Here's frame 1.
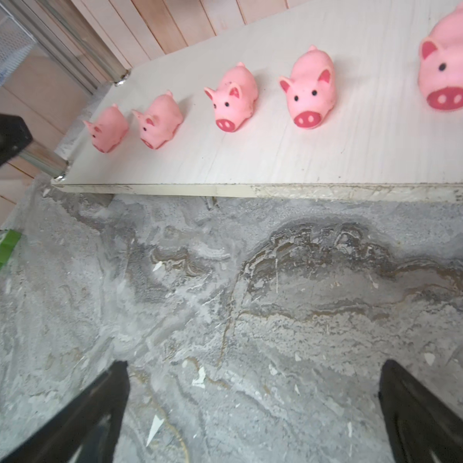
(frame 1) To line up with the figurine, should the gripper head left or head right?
left
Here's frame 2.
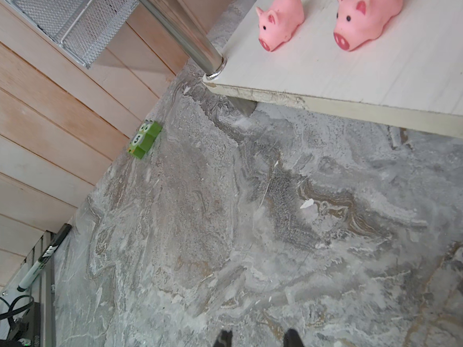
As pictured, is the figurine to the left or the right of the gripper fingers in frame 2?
right
